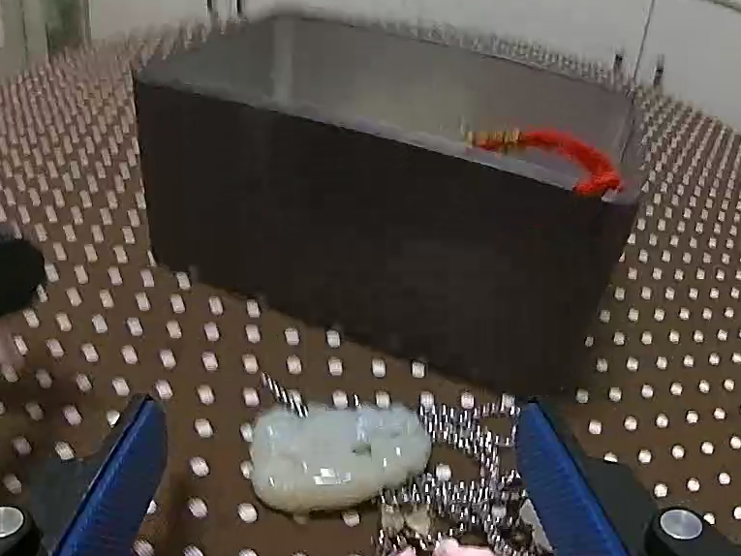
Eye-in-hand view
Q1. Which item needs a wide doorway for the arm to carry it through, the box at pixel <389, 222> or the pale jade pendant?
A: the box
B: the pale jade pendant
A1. A

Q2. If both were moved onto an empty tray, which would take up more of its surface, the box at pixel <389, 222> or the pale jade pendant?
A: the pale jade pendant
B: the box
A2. B

